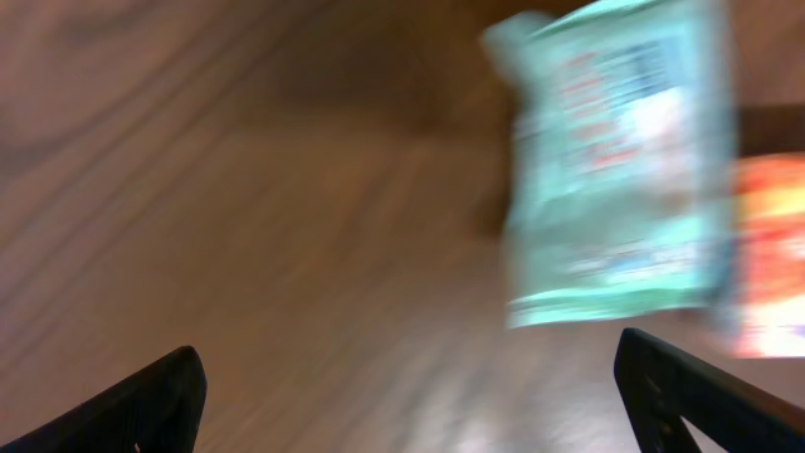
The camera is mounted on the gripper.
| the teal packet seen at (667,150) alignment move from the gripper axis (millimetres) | right by 102 and up by 33 |
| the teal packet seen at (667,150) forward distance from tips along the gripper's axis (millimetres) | 81 |
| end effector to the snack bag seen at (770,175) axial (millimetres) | 79 |
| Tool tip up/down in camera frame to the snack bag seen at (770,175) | up |
